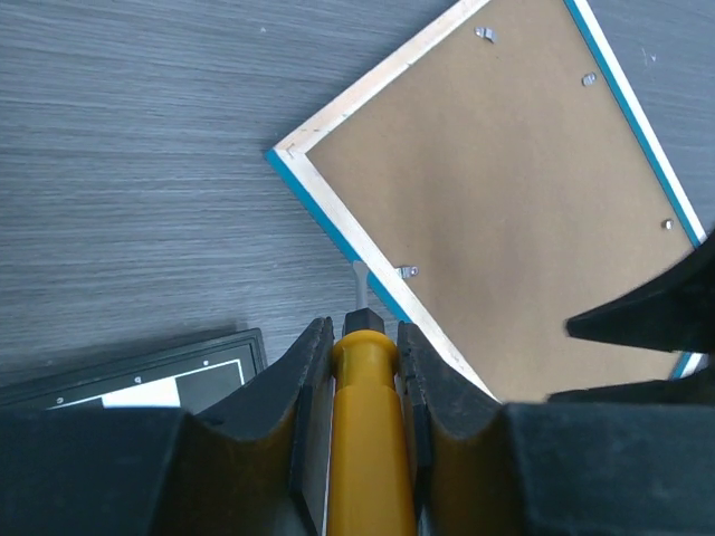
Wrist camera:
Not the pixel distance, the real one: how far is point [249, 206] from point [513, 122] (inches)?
About 9.5 in, straight-line.

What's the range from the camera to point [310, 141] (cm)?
32.1 cm or so.

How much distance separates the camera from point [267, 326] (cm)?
About 30.9 cm from the camera.

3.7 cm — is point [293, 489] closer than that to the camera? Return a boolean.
false

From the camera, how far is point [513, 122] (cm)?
Point [513, 122] sits about 40.7 cm away.

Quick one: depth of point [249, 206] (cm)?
Looks like 30.7 cm.

